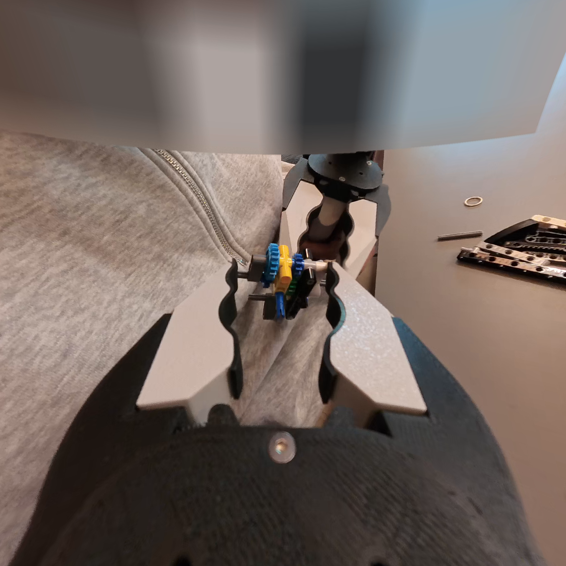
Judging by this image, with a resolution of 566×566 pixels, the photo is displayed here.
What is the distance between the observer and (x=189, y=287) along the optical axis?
0.165m

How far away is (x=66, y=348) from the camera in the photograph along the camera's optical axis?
104 mm

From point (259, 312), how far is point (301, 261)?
0.089 meters

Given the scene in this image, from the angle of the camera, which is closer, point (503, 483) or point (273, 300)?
point (503, 483)

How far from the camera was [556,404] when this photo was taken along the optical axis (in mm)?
153

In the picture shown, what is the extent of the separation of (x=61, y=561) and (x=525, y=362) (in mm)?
252

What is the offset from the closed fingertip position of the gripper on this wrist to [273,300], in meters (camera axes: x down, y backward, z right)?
(0.026, -0.005, -0.007)

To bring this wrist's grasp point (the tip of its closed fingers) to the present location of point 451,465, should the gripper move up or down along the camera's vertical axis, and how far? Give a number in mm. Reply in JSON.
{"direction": "down", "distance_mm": 53}

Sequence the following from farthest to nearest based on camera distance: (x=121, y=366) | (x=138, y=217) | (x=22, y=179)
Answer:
(x=138, y=217) → (x=22, y=179) → (x=121, y=366)

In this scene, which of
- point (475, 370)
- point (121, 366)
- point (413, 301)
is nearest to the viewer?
point (121, 366)

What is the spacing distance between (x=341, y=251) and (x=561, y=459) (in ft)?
0.595

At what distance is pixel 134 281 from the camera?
140 mm

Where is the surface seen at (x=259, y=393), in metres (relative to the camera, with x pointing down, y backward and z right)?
(0.089, -0.192, -0.019)

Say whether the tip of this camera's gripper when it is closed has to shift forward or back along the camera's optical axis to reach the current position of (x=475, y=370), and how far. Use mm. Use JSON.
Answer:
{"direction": "forward", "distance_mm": 31}

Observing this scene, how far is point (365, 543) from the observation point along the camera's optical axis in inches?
1.51

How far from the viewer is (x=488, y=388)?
0.174m

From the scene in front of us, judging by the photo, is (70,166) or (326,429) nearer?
(326,429)

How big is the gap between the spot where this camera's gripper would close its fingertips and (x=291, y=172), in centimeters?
10.5

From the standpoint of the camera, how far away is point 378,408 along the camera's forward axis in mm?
62

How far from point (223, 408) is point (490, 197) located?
36.1cm

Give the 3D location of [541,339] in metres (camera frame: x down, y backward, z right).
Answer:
(0.042, -0.177, 0.192)

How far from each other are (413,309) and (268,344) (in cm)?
14.9

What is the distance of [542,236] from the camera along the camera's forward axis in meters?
0.217

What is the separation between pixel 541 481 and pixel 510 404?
4.2cm

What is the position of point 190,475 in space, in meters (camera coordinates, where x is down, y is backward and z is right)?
(0.037, -0.046, -0.018)

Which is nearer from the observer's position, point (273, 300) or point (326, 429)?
point (326, 429)

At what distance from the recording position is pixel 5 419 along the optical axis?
88 millimetres
